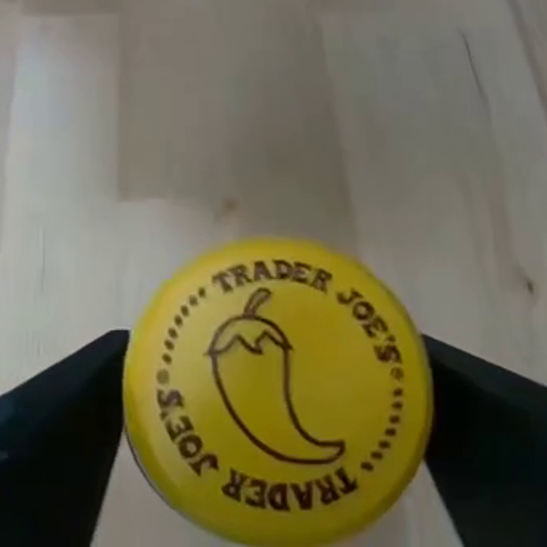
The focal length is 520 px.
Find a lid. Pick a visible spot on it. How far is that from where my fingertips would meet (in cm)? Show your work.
Where the fingertips would meet: at (250, 355), depth ~ 11.0 cm
Lid: at (278, 380), depth ~ 7.6 cm
Ahead = object depth - fingertip depth = 7.6 - 11.0 = -3.4 cm
Right of the fingertips ~ 0.1 cm
Down from the fingertips ~ -0.2 cm
Total distance = sqrt(ahead**2 + right**2 + down**2) = sqrt((-3.4)**2 + 0.1**2 + (-0.2)**2) = 3.4 cm
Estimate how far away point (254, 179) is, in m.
0.213
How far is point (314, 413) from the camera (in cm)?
7.5
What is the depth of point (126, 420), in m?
0.079
